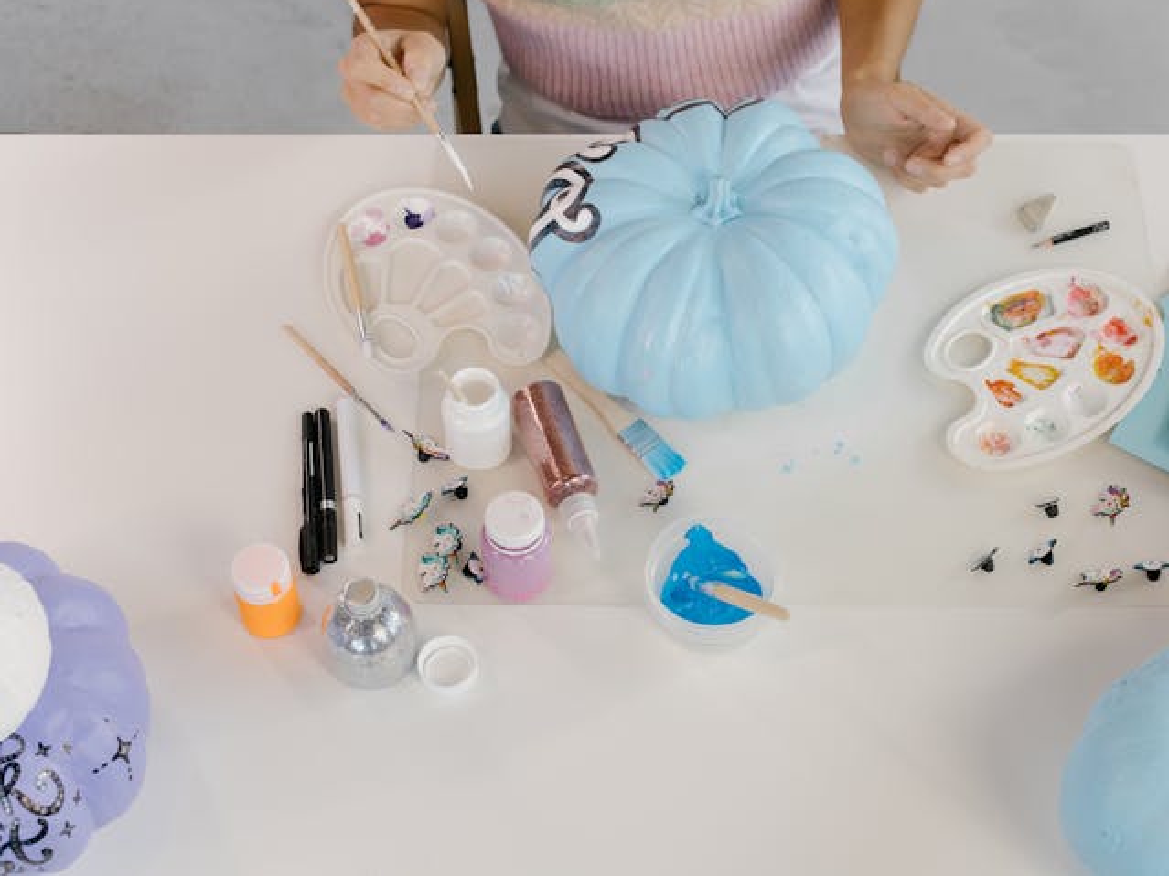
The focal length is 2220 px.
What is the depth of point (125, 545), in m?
1.766
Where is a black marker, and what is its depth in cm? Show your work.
Location: (308, 496)
Edge pixels: (308, 414), (310, 573)
Size in pixels = √((310 − 308)² + (573 − 414)²) = 159 px
Physical size ≈ 12.7 cm
Depth = focal length × physical size / size in pixels = 2220 × 12.7 / 159 = 177.3 cm
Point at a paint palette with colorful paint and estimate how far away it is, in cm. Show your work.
Location: (1045, 363)
Edge pixels: (948, 428), (1155, 308)
Size in pixels = √((1155 − 948)² + (428 − 308)²) = 239 px
Physical size ≈ 19.9 cm
Depth = focal length × physical size / size in pixels = 2220 × 19.9 / 239 = 184.8 cm
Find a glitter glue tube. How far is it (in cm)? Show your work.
Location: (558, 458)
Edge pixels: (529, 384), (597, 558)
Size in pixels = √((597 − 529)² + (558 − 384)²) = 187 px
Physical size ≈ 15.0 cm
Depth = focal length × physical size / size in pixels = 2220 × 15.0 / 187 = 178.1 cm
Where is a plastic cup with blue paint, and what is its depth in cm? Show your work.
Location: (701, 566)
Edge pixels: (703, 518), (708, 646)
Size in pixels = √((708 − 703)² + (646 − 518)²) = 128 px
Physical size ≈ 10.0 cm
Depth = focal length × physical size / size in pixels = 2220 × 10.0 / 128 = 173.4 cm
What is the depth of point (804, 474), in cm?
180.9
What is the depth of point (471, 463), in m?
1.805
